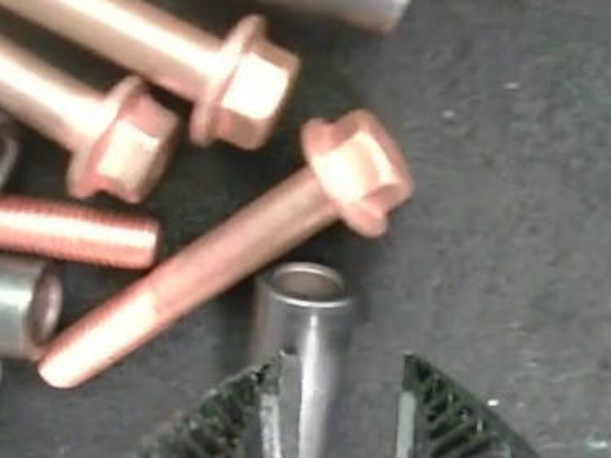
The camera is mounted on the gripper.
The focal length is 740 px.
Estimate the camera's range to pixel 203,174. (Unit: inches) Its depth is about 5.4 inches.
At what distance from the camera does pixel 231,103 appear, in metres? 0.116 metres from the camera.
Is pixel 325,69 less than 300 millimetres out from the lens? Yes.
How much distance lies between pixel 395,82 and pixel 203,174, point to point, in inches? My estimate is 1.5 inches.
